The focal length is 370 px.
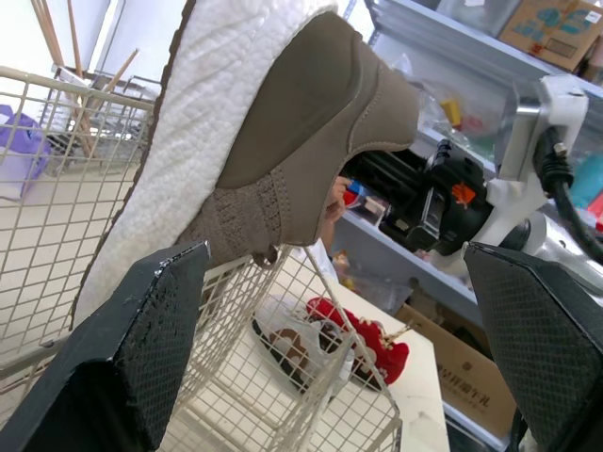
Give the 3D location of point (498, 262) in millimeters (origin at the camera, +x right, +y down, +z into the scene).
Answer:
(45, 8, 86)

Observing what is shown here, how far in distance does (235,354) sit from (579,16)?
1362 millimetres

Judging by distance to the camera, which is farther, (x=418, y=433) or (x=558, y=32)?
(x=558, y=32)

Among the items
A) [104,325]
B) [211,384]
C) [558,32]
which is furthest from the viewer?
[558,32]

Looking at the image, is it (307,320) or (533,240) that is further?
(307,320)

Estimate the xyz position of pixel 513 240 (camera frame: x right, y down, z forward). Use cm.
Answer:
(13.8, 1.0, 24.3)

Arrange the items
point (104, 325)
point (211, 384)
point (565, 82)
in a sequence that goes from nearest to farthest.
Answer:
point (104, 325) → point (565, 82) → point (211, 384)

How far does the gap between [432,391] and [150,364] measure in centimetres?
60.7

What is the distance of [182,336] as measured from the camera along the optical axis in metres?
0.082

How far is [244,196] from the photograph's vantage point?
0.155 meters

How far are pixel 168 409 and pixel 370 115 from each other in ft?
0.446

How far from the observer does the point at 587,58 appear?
3.738ft

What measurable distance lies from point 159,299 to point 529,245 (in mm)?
253

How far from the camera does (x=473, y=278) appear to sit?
0.101 m

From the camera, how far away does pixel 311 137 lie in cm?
15.4

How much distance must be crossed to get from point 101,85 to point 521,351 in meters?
0.626

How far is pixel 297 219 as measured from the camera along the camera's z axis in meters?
0.166

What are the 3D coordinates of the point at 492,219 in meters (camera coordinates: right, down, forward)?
(0.114, -0.004, 0.223)

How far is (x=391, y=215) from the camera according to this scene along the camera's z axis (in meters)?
0.222

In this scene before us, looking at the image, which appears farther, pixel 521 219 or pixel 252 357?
pixel 252 357

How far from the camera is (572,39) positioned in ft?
3.633

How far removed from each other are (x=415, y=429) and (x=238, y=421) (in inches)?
10.03

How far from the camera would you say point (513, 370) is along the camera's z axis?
3.12 inches
